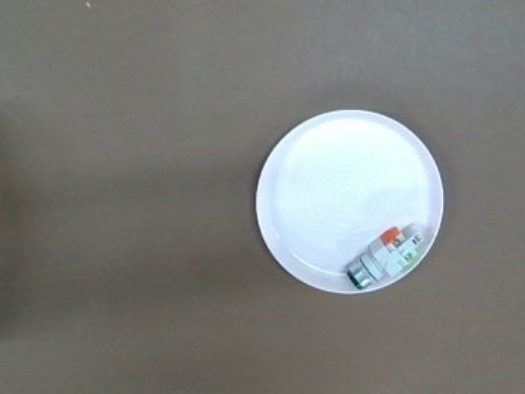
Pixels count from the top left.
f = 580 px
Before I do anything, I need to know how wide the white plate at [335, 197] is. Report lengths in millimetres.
185 millimetres or so.
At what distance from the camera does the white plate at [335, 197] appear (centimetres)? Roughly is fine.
Depth: 58 centimetres.
